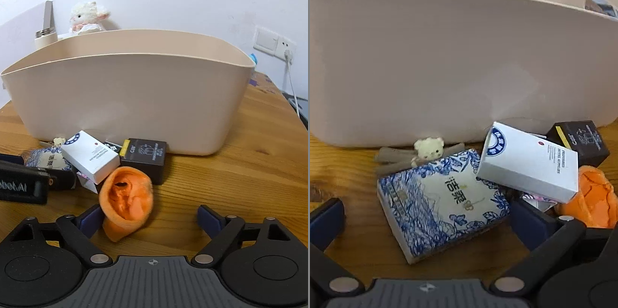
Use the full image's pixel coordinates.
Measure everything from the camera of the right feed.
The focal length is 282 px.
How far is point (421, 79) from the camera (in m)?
0.129
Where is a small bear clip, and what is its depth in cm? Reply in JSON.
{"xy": [428, 148], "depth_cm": 16.8}
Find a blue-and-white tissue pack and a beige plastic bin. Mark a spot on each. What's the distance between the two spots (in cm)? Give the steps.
Blue-and-white tissue pack: at (446, 202), depth ~ 14.6 cm
Beige plastic bin: at (464, 50), depth ~ 11.7 cm
Difference in the image plane ~ 7.2 cm
Depth difference = 14.6 - 11.7 = 2.9 cm
Distance = sqrt(difference in the image plane**2 + depth difference**2) = sqrt(7.2**2 + 2.9**2) = 7.8 cm
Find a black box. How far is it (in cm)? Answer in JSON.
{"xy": [582, 143], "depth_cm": 17.5}
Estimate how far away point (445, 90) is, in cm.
13.8
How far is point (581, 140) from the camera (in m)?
0.176
